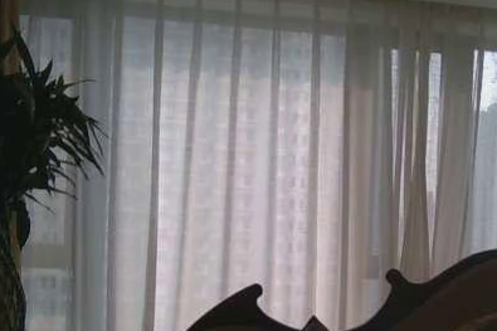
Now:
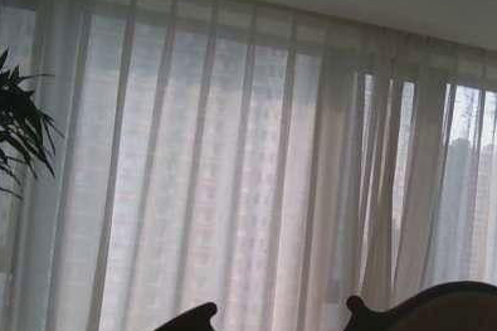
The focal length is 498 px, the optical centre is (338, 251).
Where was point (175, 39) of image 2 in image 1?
[203, 32]
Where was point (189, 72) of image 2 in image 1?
[218, 62]
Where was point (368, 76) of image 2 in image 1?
[393, 50]
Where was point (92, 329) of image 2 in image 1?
[148, 316]
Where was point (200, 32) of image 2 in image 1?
[226, 22]
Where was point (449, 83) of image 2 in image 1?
[477, 50]
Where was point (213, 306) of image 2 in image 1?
[258, 287]
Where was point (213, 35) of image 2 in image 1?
[238, 25]
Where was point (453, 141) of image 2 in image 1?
[484, 109]
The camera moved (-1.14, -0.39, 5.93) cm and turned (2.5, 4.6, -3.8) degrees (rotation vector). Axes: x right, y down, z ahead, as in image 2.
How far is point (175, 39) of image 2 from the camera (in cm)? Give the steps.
Same point in image 1: (203, 32)
Lens distortion: small
With the camera's turn undone = (203, 32) rotated by (-2.5, -4.6, 3.8) degrees = (176, 43)
Parallax in y = 43 − 39 = 4 px, too small to triangulate
Estimated depth ≈ 243.1 cm
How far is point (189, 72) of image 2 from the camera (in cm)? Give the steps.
Same point in image 1: (218, 62)
Lens distortion: small
With the camera's turn undone = (218, 62) rotated by (-2.5, -4.6, 3.8) degrees = (189, 74)
Parallax in y = 74 − 72 = 2 px, too small to triangulate
Estimated depth ≈ 244.3 cm
